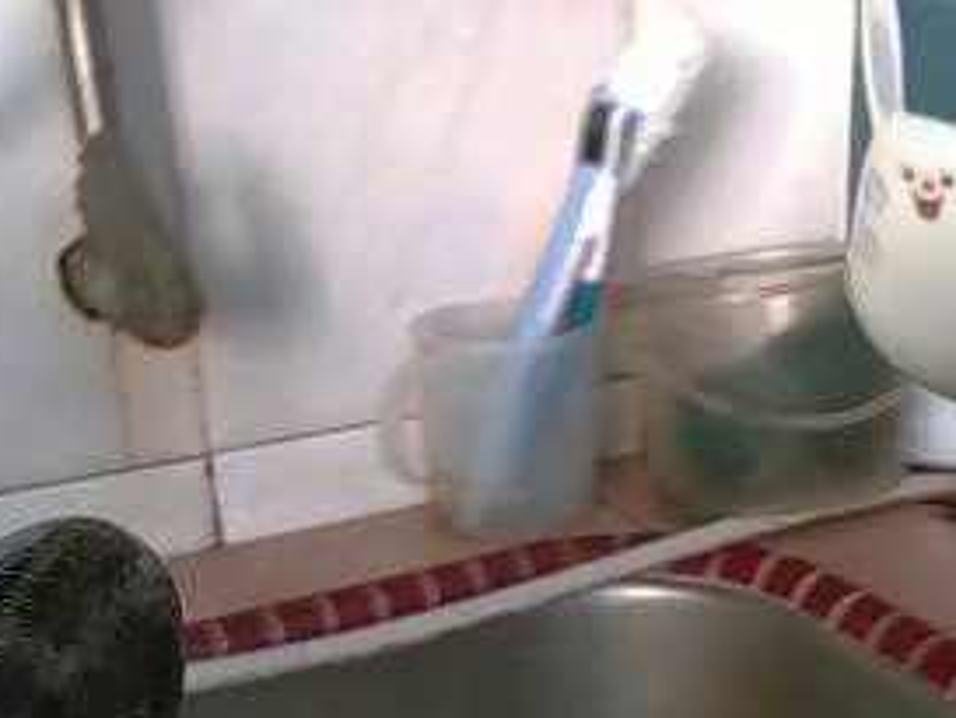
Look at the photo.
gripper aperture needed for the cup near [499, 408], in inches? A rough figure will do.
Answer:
3 inches.
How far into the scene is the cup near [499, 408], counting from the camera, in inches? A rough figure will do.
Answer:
20 inches.
